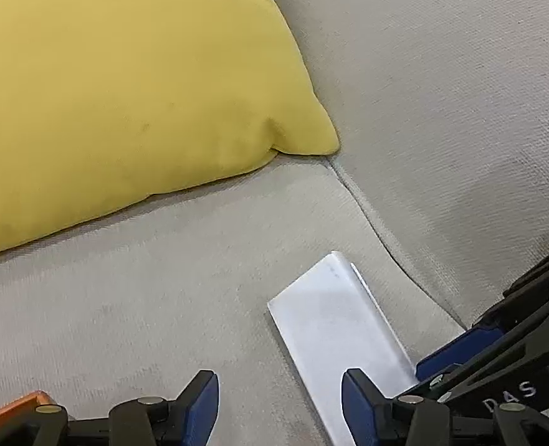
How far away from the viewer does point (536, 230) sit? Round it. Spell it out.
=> Eleven inches.
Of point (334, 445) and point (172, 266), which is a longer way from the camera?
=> Point (172, 266).
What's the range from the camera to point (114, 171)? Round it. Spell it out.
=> Thirteen inches.
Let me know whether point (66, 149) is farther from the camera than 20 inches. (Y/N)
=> N.
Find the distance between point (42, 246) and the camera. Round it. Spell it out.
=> Thirteen inches.
